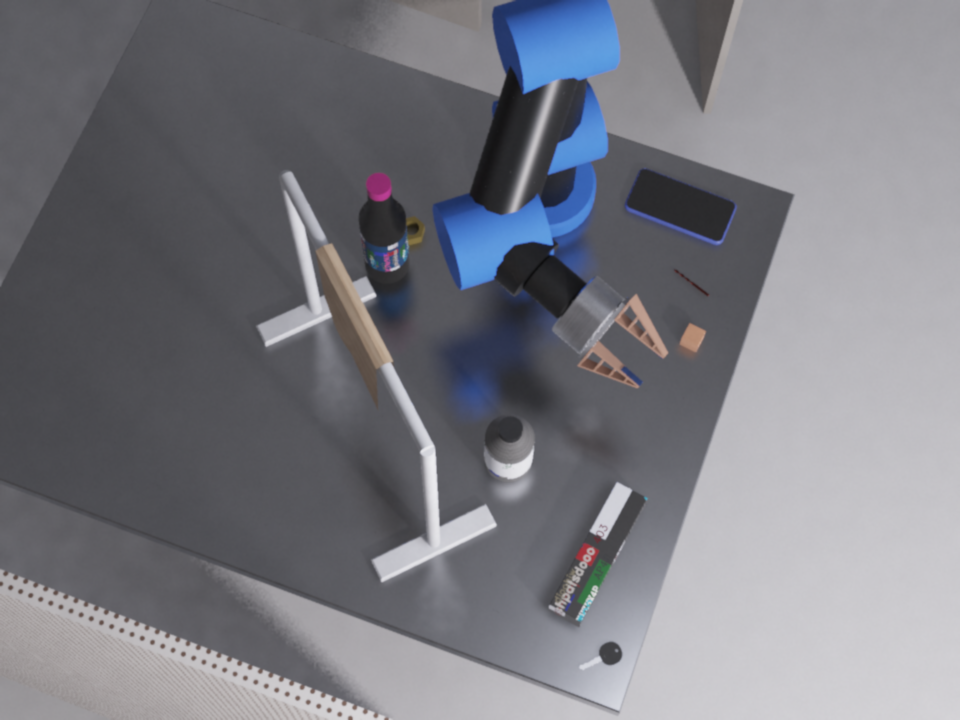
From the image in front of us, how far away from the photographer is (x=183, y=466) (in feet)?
6.663

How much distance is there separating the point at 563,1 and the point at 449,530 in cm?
66.3

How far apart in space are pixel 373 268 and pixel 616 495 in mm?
437

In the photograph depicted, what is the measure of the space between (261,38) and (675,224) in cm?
64.6

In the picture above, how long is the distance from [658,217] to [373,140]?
408mm

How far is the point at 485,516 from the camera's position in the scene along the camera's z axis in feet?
6.556

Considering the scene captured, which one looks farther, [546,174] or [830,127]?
[830,127]

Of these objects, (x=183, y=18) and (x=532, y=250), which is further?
(x=183, y=18)

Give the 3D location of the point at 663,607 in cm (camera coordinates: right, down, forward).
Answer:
(30.2, 40.8, 261.8)

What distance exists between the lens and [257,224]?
7.069ft

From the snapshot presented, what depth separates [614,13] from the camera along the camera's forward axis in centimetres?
302.8

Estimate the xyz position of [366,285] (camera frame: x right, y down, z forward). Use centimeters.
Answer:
(-15.1, -9.9, 211.1)

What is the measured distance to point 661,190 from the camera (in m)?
2.169

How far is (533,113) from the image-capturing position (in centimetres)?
181.9

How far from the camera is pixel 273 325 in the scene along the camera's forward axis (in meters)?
2.089

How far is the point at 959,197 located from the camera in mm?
2894

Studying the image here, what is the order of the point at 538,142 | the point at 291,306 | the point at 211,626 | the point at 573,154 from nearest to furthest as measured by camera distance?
1. the point at 538,142
2. the point at 573,154
3. the point at 291,306
4. the point at 211,626

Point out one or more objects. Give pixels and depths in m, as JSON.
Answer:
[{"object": "block", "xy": [692, 337], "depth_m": 2.075}]
